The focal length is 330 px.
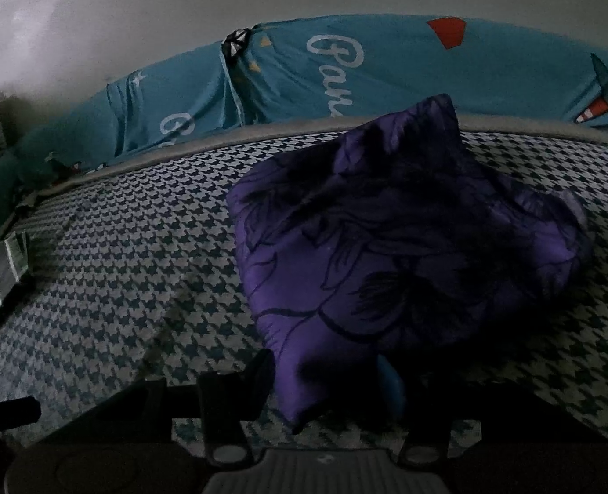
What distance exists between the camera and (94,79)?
54.8cm

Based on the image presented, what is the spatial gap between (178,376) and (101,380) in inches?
3.24

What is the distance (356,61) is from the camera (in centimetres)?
41.4

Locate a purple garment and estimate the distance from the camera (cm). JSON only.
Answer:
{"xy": [389, 248], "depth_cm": 19.2}

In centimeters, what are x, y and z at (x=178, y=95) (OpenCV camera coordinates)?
(-21.7, -26.2, 48.4)

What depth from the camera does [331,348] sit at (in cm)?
15.3

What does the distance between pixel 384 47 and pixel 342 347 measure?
430 millimetres

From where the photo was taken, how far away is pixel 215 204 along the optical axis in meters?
0.36

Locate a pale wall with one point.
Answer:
(103, 33)

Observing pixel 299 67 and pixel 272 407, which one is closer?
pixel 272 407

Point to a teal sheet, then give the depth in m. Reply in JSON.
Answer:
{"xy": [411, 73], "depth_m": 0.405}

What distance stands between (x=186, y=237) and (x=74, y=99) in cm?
60.8

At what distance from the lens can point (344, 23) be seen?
0.40m

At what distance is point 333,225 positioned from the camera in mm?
216

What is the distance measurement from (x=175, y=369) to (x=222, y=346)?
42 millimetres

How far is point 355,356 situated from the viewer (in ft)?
0.49

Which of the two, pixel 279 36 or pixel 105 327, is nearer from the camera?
pixel 105 327

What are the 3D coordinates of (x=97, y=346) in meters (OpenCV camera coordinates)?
(-0.193, 0.087, 0.246)

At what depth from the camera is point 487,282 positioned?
0.17m

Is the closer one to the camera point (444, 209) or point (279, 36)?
point (444, 209)
